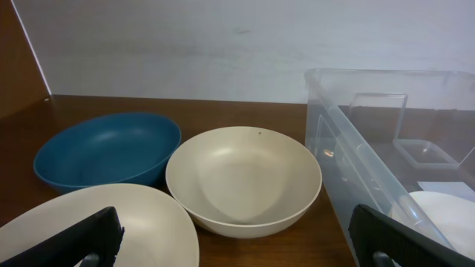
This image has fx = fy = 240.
- To tow the round dark-blue bowl at (116, 148) further from the centre of the photo, which side of it should the rope be tied to, left or right?
- left
- If the camera were level and pointing due south, would the round dark-blue bowl at (116, 148) be toward the west or east?
- east
